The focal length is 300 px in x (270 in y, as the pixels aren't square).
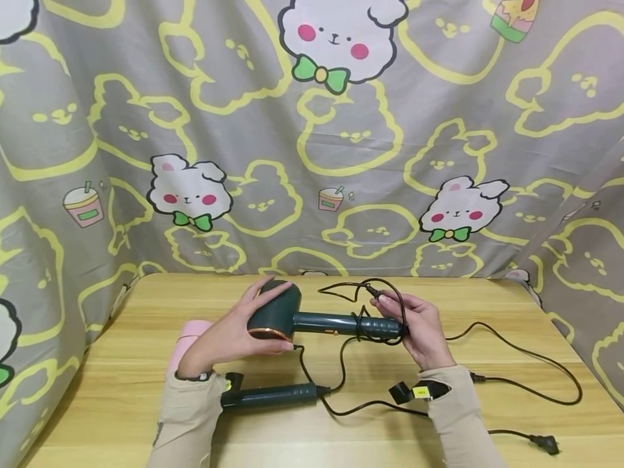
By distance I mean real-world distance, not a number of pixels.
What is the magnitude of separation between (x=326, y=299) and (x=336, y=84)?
0.501 metres

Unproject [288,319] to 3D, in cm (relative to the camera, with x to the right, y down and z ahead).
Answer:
(-3.6, 14.6, 47.0)

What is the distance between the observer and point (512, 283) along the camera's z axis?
2.604 ft

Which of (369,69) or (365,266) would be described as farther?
(365,266)

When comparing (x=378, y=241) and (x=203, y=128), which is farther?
(x=378, y=241)

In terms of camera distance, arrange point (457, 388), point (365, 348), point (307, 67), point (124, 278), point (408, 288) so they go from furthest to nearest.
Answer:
1. point (408, 288)
2. point (124, 278)
3. point (365, 348)
4. point (307, 67)
5. point (457, 388)

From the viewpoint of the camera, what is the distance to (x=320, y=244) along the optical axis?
74.6 cm

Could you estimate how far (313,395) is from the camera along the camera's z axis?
52.6 centimetres

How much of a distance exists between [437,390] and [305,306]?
0.368 metres

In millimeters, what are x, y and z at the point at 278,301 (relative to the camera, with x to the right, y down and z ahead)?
(-54, 122, 496)

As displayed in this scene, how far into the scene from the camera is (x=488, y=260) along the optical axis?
29.80 inches

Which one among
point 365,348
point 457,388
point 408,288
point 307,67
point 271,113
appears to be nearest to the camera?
point 457,388

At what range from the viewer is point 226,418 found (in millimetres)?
505

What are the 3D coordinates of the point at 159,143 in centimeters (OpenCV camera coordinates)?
(-27.9, -18.3, 57.8)

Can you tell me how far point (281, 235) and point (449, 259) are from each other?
0.440 meters

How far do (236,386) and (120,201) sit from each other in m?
0.494

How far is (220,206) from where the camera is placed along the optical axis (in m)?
0.679

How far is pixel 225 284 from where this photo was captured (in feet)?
2.591

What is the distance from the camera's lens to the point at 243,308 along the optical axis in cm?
45.6

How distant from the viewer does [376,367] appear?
0.589 m

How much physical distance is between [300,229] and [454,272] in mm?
435

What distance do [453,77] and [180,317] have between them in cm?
76.1
